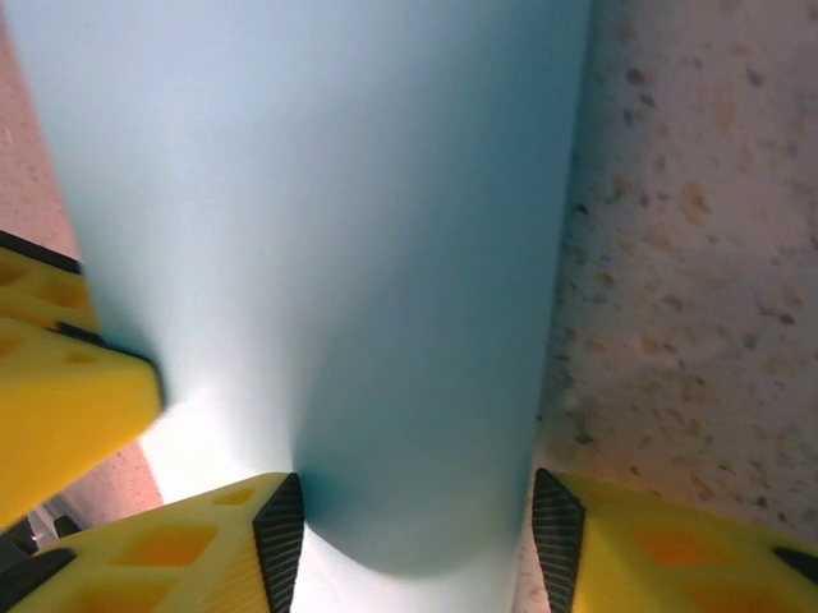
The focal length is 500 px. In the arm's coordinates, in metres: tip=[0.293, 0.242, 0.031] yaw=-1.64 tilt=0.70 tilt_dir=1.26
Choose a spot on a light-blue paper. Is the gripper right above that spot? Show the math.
Light-blue paper: at (313, 188)
Going straight down, the gripper lands at: (430, 487)
Error right in the picture ≈ -0.014 m
Error up in the picture ≈ 0.056 m
Picture right, in the arm's axes = (cos(yaw), sin(yaw)) = (cos(-1.64), sin(-1.64)) = (-0.069, -0.998)
Picture up, in the arm's axes = (-sin(yaw), cos(yaw)) = (0.998, -0.069)
Move = error right × picture right + error up × picture up = -0.014 × (-0.069, -0.998) + 0.056 × (0.998, -0.069) = (0.057, 0.010) m
Target = tip + move = (0.293, 0.242) + (0.057, 0.010) = (0.350, 0.252) m
Distance to move = √(0.057² + 0.010²) = 0.058 m
Lined up (within 0.02 m)? 0.058 ≥ 0.02, so no
